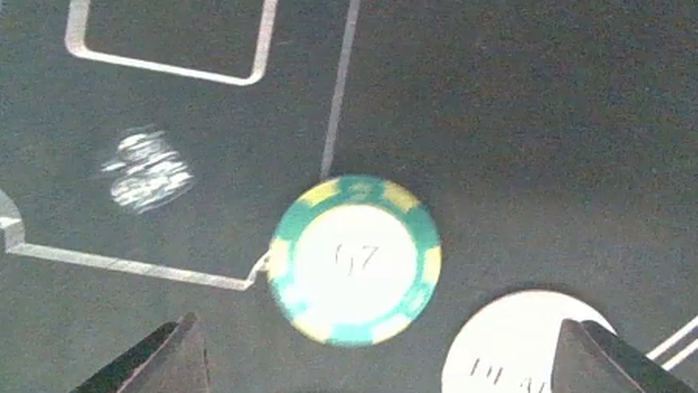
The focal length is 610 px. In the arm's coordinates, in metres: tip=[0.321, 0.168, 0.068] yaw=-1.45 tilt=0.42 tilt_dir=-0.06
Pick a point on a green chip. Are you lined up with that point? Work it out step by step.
Green chip: pixel (356, 247)
Where the gripper would land: (362, 275)
Error right in the picture: about -0.001 m
Error up in the picture: about 0.006 m
Picture right, in the arm's axes = (cos(yaw), sin(yaw)) = (cos(-1.45), sin(-1.45)) = (0.121, -0.993)
Picture up, in the arm's axes = (-sin(yaw), cos(yaw)) = (0.993, 0.121)
Move = error right * picture right + error up * picture up = -0.001 * (0.121, -0.993) + 0.006 * (0.993, 0.121) = (0.006, 0.002) m
Target = tip + move = (0.321, 0.168) + (0.006, 0.002) = (0.327, 0.170) m
Length of the move = sqrt(0.006^2 + 0.002^2) = 0.006 m
Lined up (within 0.02 m)? 0.006 < 0.02, so yes
